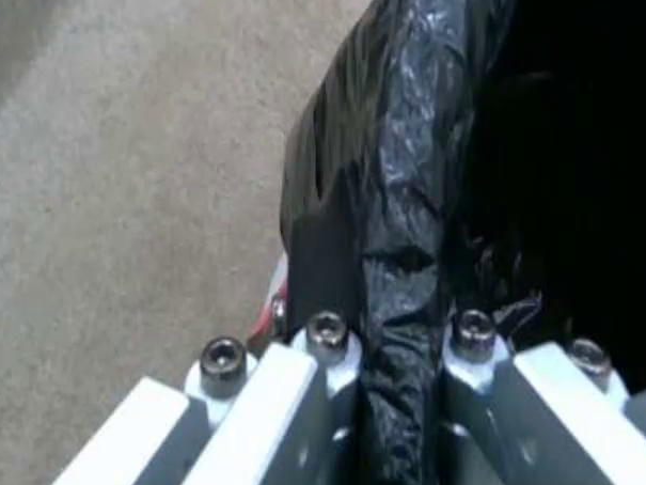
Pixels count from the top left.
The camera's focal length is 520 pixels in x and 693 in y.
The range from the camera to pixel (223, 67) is 48.8 centimeters.
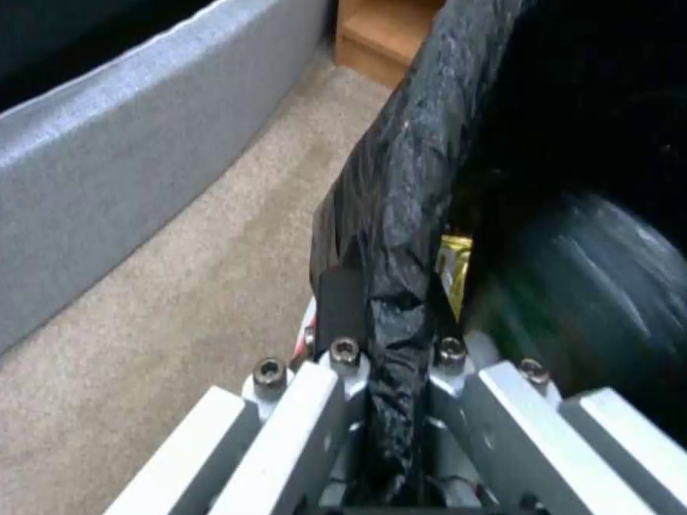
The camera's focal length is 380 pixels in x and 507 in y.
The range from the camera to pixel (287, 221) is 57.3 centimeters.
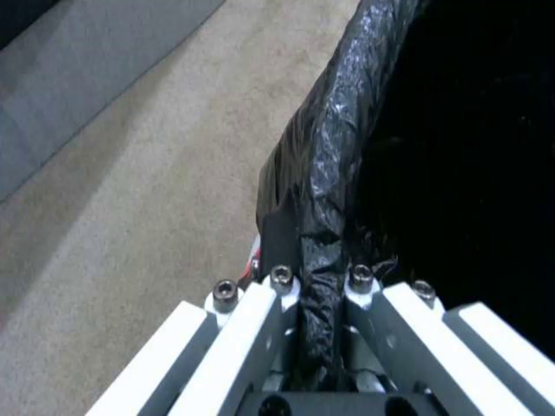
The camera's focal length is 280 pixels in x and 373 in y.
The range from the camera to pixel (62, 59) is 45.0 centimeters.
